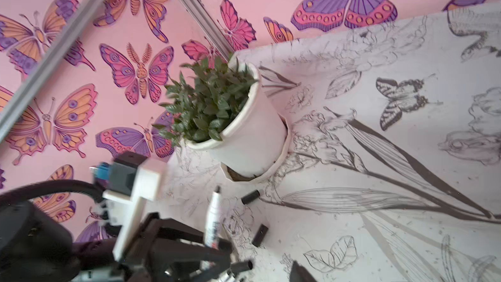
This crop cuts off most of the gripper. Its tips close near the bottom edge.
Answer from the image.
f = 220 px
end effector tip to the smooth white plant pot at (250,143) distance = 0.270 m
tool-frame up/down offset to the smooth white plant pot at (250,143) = down: 0.051 m
